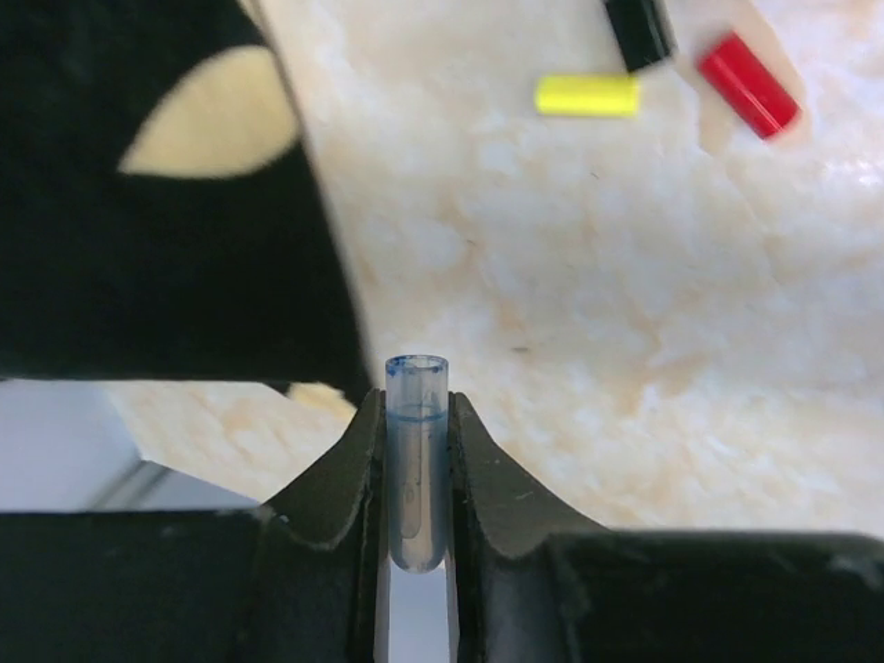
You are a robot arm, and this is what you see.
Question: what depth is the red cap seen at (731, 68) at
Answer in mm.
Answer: Approximately 164 mm

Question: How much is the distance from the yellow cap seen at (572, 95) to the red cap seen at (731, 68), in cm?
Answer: Approximately 4.5 cm

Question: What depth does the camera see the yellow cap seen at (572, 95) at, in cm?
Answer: Approximately 18.7 cm

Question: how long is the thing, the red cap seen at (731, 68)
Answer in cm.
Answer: Approximately 2.9 cm

